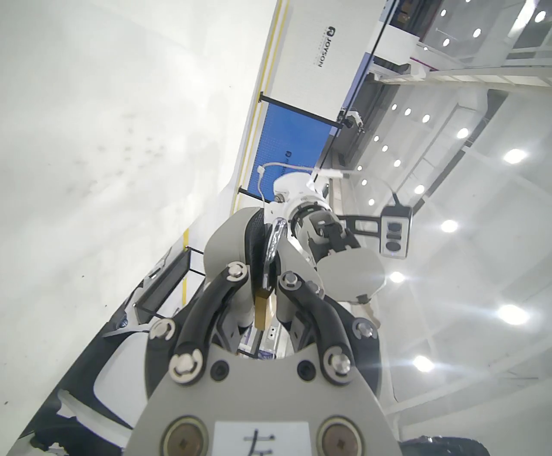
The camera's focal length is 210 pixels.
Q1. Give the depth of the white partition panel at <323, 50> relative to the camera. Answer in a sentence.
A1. Relative to the camera, the white partition panel at <323, 50> sits at a depth of 218.8cm.

